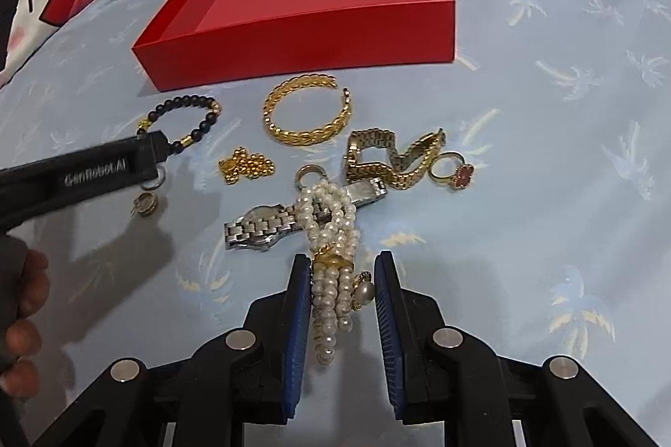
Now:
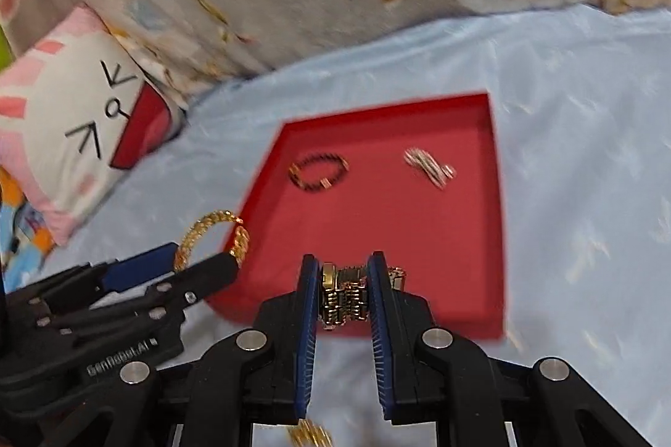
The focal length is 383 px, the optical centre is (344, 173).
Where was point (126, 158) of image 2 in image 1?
[57, 14]
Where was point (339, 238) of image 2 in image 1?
[276, 11]
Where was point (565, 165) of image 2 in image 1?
out of view
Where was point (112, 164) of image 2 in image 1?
[43, 18]
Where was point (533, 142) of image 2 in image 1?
out of view
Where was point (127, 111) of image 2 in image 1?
out of view
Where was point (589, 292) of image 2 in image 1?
[533, 33]
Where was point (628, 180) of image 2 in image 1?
out of view
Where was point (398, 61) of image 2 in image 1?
out of view
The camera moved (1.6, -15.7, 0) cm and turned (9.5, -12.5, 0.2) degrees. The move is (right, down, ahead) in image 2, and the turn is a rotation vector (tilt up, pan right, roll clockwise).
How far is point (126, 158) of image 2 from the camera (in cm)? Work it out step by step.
Same point in image 1: (57, 14)
Lens distortion: too large to triangulate
Estimated depth ≈ 61.9 cm
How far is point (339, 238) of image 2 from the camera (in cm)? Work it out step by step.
Same point in image 1: (276, 11)
Lens distortion: too large to triangulate
Estimated depth ≈ 36.1 cm
